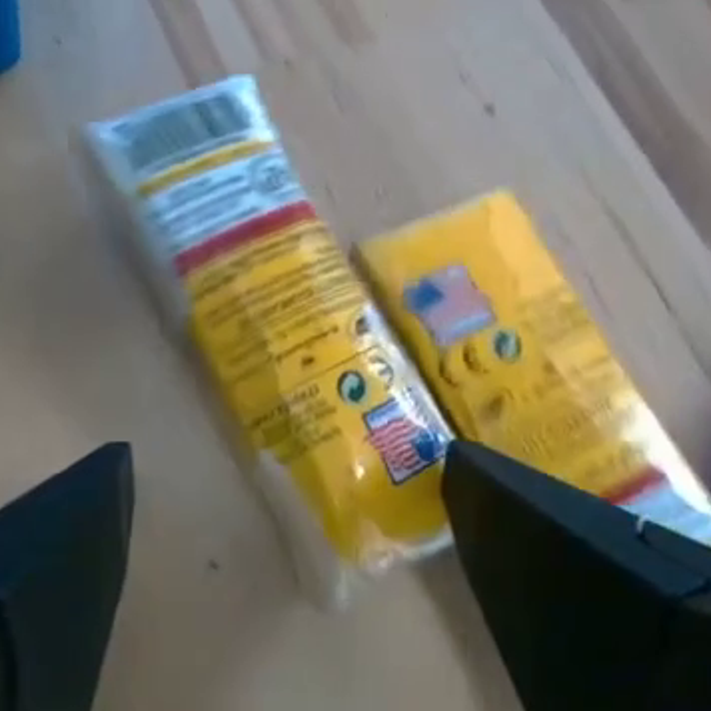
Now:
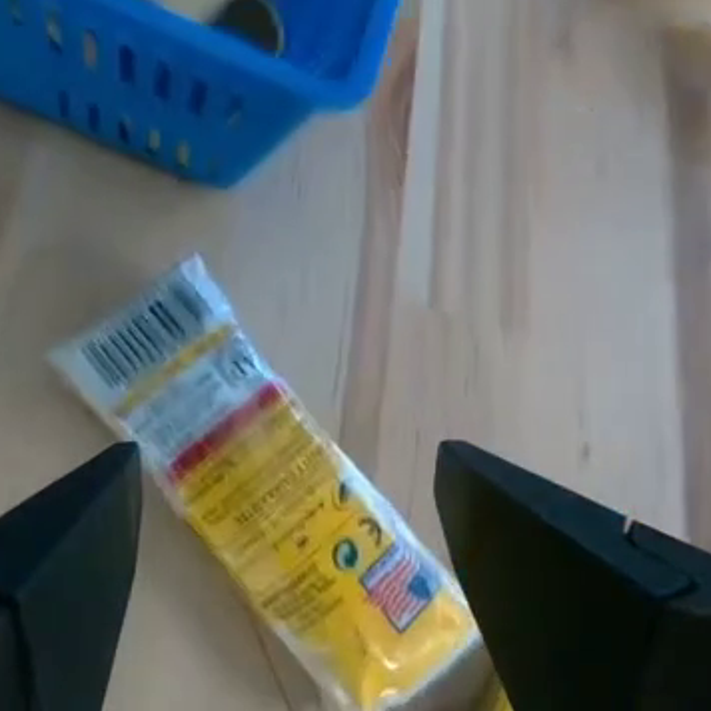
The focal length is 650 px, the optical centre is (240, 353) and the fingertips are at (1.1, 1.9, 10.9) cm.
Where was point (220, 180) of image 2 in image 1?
[1, 59]
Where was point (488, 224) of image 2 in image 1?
out of view
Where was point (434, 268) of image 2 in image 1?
[249, 26]
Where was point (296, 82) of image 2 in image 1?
out of view
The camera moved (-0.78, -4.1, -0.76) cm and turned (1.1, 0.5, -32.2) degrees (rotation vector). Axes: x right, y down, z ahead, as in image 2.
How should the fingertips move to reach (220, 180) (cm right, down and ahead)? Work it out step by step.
In image 1: (1, 59)
Lens distortion: small
With the camera's turn undone = (1, 59) rotated by (-1.1, -0.5, 32.2) degrees = (186, -10)
Shift in y = -10 - 180 = -190 px
Pixels from centre = -10 - 353 = -363 px
Depth = (focal length · move down - pixels from centre · move ahead) / shift = (650 · (-4.1) - (-363) · (-0.76)) / (-190) = (-2665 - 275.88) / (-190) = -2940.88 / (-190) = 15.5 cm
Right of the camera = (x - centre x) · depth / focal length = (220 - 240) · 15.5 / 650 = -0.5 cm
Down from the camera = (y - centre y) · depth / focal length = (180 - 353) · 15.5 / 650 = -4.1 cm
From the fingertips = (right, down, depth) - fingertips = (-0.5, -4.1, 15.5) - (1.1, 1.9, 10.9) = (-1.6, -6.0, 4.6) cm
If I closed now, would that point be between the fingertips? no
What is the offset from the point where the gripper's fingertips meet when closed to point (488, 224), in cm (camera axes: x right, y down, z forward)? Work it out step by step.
In image 1: out of view, so can't triangulate
Depth ≈ 17.5 cm
Right of the camera = (x - centre x) · depth / focal length = (488 - 240) · 17.5 / 650 = 6.7 cm
Down from the camera = (y - centre y) · depth / focal length = (224 - 353) · 17.5 / 650 = -3.5 cm
From the fingertips = (right, down, depth) - fingertips = (6.7, -3.5, 17.5) - (1.1, 1.9, 10.9) = (5.6, -5.4, 6.6) cm
If I closed now, would that point be between the fingertips? no
